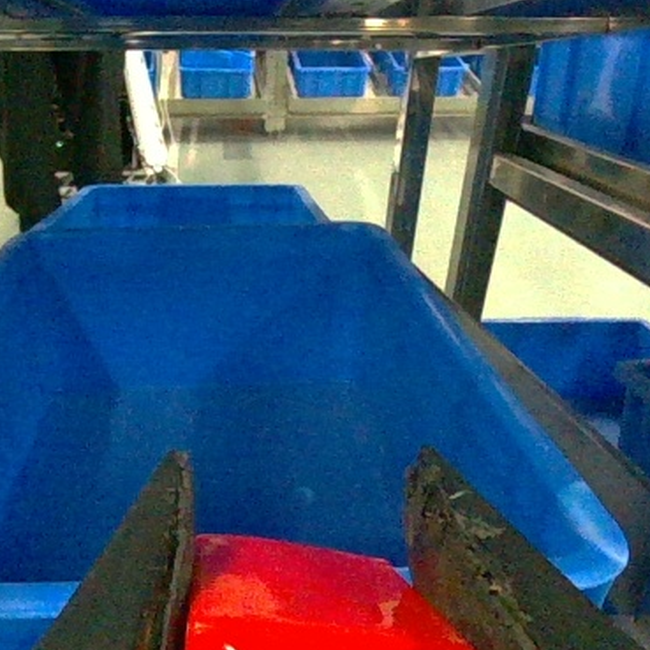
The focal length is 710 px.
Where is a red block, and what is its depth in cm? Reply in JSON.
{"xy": [321, 627], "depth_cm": 7.2}
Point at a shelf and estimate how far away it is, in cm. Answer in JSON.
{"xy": [490, 162], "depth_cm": 97.6}
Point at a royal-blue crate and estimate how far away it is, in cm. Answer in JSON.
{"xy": [191, 384], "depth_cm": 69.0}
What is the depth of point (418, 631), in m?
0.076
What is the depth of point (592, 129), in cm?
87.0
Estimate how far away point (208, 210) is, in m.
1.066
